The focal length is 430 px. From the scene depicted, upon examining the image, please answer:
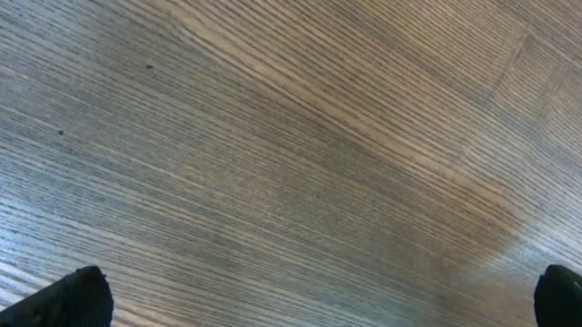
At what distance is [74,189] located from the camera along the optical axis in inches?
7.73

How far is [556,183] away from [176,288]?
225 mm

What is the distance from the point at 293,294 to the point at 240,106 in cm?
10.2

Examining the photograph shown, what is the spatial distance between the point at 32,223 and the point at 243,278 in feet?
0.319

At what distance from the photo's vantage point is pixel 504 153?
238 mm

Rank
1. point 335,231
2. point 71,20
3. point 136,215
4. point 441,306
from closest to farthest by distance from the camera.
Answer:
1. point 71,20
2. point 136,215
3. point 335,231
4. point 441,306

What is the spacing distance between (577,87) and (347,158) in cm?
14.9

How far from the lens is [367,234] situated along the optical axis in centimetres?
23.0

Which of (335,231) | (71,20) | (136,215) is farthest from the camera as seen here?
(335,231)

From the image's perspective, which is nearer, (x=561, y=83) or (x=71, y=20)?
(x=71, y=20)

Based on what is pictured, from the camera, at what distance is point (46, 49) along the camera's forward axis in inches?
7.18

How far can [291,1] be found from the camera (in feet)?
0.647

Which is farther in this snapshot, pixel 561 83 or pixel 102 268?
pixel 561 83

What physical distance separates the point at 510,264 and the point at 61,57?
0.263m

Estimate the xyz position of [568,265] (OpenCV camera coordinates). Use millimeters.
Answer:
(179, 66, 265)

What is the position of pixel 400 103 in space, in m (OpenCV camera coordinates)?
(0.057, -0.031, 0.219)

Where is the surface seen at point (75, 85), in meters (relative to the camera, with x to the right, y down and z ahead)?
(-0.091, -0.034, 0.187)

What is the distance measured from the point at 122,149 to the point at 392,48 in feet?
0.451

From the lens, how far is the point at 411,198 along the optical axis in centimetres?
23.1

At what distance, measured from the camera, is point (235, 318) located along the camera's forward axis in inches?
8.86

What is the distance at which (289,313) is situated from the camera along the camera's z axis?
0.757ft

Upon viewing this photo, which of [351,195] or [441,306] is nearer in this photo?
[351,195]

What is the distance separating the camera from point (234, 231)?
21.5 centimetres
